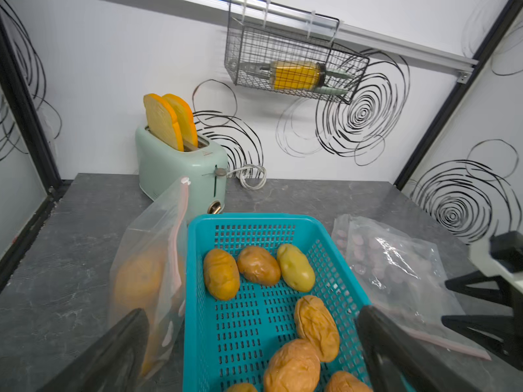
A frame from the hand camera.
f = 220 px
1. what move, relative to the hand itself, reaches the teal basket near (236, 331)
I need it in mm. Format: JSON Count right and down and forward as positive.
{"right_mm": -23, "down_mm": 256, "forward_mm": 165}
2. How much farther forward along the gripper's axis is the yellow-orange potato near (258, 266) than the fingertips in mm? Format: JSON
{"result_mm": 240}
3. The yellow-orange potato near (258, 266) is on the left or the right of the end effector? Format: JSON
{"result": "right"}
